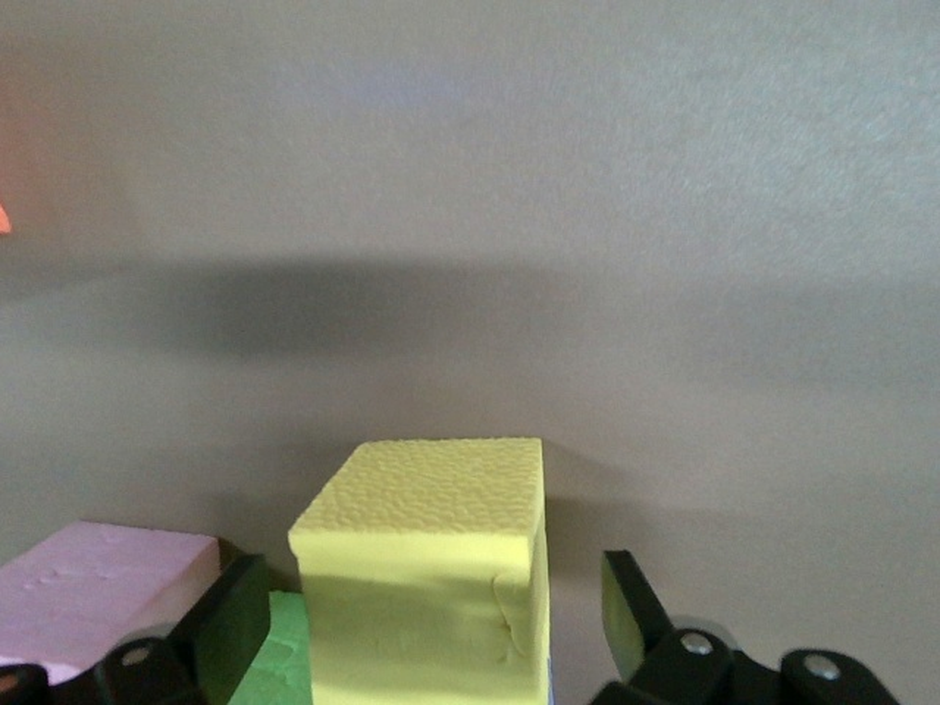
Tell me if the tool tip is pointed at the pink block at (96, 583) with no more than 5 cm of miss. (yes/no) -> no
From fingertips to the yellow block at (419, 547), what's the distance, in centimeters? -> about 4.1 cm
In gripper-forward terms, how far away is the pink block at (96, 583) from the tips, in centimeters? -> about 2.0 cm
